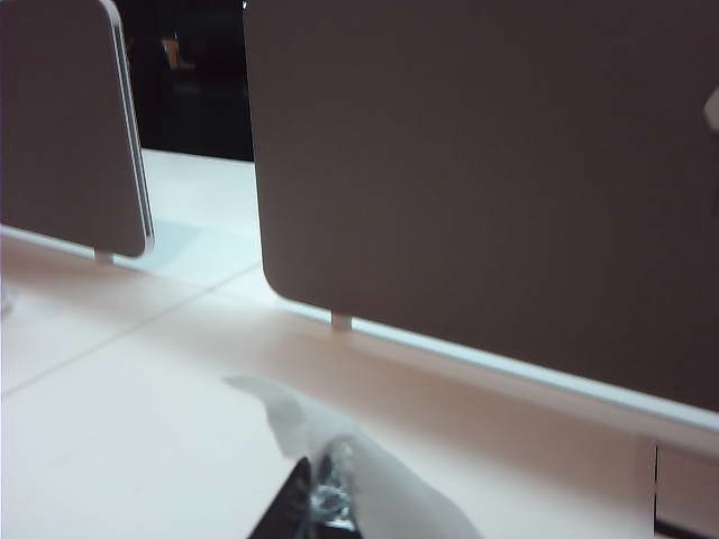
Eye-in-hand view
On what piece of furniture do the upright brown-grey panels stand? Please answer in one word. Table
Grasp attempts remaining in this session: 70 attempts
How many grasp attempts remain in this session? There are 70 attempts remaining in this session.
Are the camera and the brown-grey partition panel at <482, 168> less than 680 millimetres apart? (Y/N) Y.
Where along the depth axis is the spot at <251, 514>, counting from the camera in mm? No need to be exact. 342 millimetres.
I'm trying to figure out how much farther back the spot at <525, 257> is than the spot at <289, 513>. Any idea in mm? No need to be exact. 350 millimetres.
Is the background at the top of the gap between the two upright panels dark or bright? The background there is dark.
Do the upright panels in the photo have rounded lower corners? Yes, they do.
